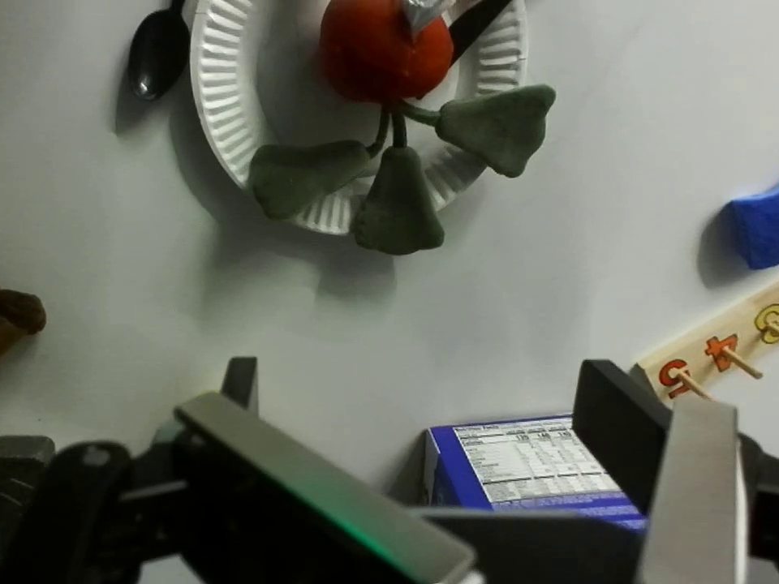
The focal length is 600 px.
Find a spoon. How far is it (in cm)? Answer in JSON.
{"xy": [159, 53], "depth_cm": 38.9}
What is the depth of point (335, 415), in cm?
55.5
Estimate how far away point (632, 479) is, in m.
0.136
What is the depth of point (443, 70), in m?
0.366
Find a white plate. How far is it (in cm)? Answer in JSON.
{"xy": [263, 94], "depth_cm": 41.4}
